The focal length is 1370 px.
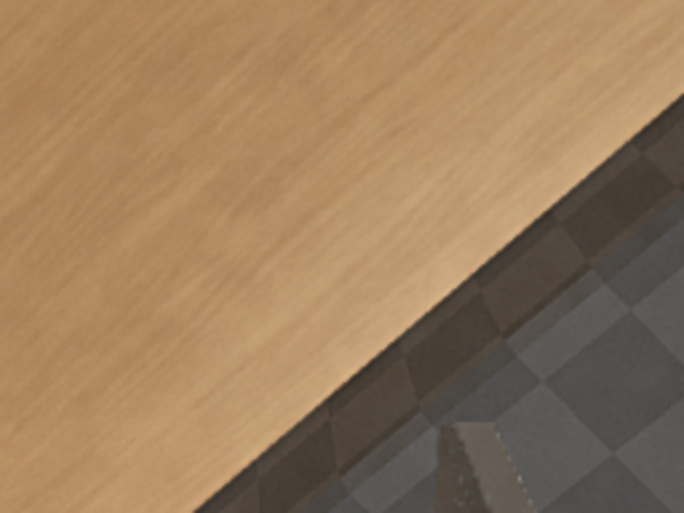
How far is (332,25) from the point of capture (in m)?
1.022

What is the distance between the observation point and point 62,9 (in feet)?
3.275

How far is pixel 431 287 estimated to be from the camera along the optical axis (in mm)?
1105

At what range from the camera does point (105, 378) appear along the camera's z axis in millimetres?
1110

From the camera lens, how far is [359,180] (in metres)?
1.068

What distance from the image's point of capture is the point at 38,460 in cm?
113.1
